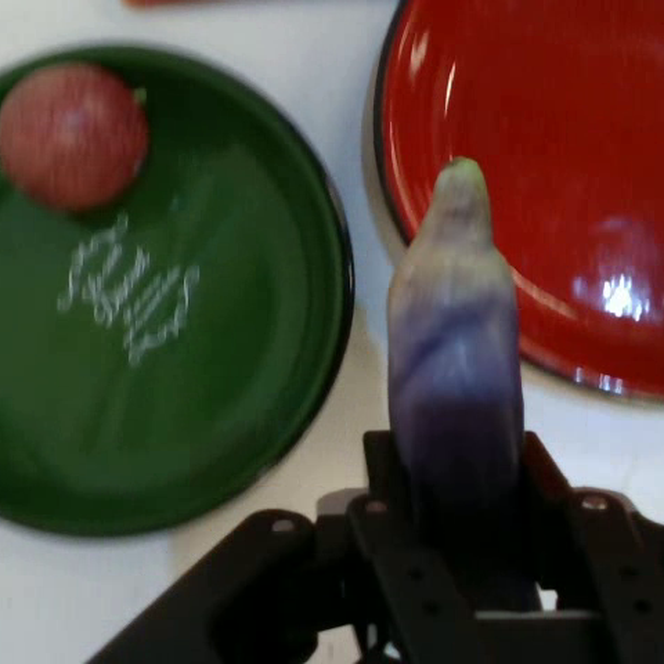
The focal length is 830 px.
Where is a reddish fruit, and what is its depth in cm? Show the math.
Location: (71, 125)
Edges: (30, 197), (112, 75)
Size in pixels = sqrt((112 - 30)^2 + (197 - 75)^2) = 147 px
Actual size: about 6.2 cm
Distance from the camera = focal length * actual size / size in pixels = 830 * 6.2 / 147 = 35.0 cm
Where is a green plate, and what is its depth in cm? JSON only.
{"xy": [101, 370], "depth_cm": 38.4}
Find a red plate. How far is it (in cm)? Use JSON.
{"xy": [596, 111], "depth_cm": 36.7}
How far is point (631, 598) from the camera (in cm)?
10.3
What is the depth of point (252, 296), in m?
0.378
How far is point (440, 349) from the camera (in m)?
0.142
